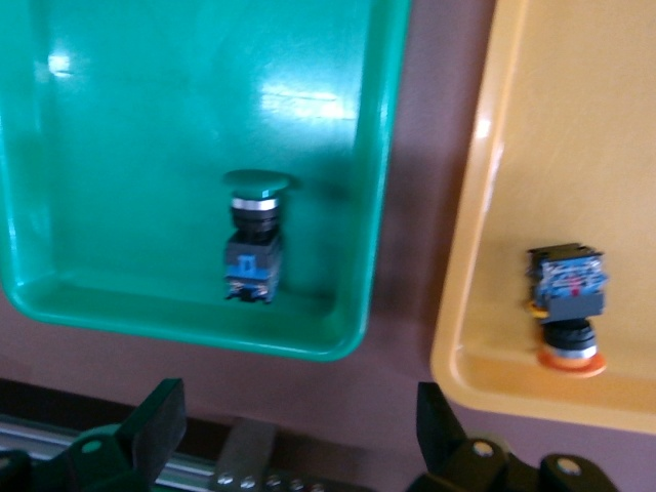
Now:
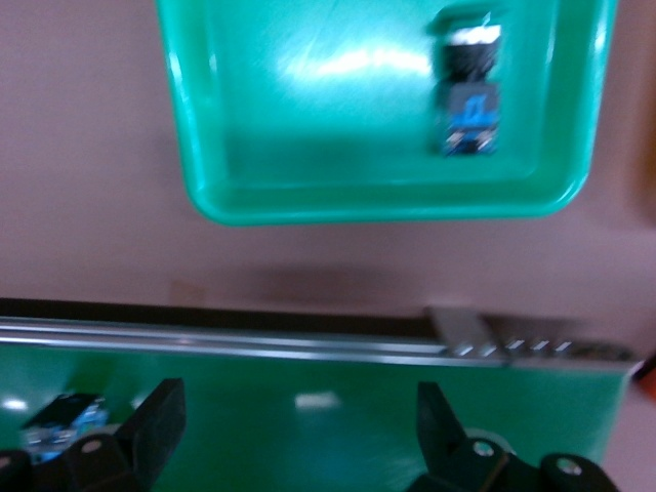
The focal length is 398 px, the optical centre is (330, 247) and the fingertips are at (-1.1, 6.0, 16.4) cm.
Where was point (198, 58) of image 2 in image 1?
[27, 166]
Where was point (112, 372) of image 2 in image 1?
out of view
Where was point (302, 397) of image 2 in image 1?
out of view
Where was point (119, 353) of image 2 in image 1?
out of view
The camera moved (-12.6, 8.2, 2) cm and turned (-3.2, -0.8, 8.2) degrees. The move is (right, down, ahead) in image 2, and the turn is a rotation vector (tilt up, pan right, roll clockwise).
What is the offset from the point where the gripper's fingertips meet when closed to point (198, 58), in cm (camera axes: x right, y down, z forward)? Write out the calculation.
Same point in image 1: (27, 166)
Lens distortion: small
With the camera's turn undone = (27, 166) rotated by (3.2, 0.8, -8.2) degrees = (23, 188)
Shift in x = 23 − 198 = -175 px
Pixels from centre = 23 − 330 = -307 px
Depth = (focal length × move right − pixels from centre × move ahead) / shift = (398 × (-12.6) − (-307) × 2) / (-175) = (-5014.8 − (-614)) / (-175) = -4400.8 / (-175) = 25.1 cm
Right of the camera = (x − centre x) × depth / focal length = (198 − 330) × 25.1 / 398 = -8.3 cm
Down from the camera = (y − centre y) × depth / focal length = (58 − 247) × 25.1 / 398 = -11.9 cm
Offset = (right, down, depth) − fingertips = (-8.3, -11.9, 25.1) − (-1.1, 6.0, 16.4) = (-7.2, -17.9, 8.7) cm
If I closed now, would that point be between the fingertips? no
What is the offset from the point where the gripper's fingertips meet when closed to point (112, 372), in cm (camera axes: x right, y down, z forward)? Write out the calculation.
Same point in image 1: out of view, so can't triangulate
Estimated depth ≈ 25.3 cm
Right of the camera ≈ -14.0 cm
Down from the camera ≈ 8.0 cm
Offset = (right, down, depth) − fingertips = (-14.0, 8.0, 25.3) − (-1.1, 6.0, 16.4) = (-12.9, 2.0, 8.9) cm
If I closed now, would that point be between the fingertips? no
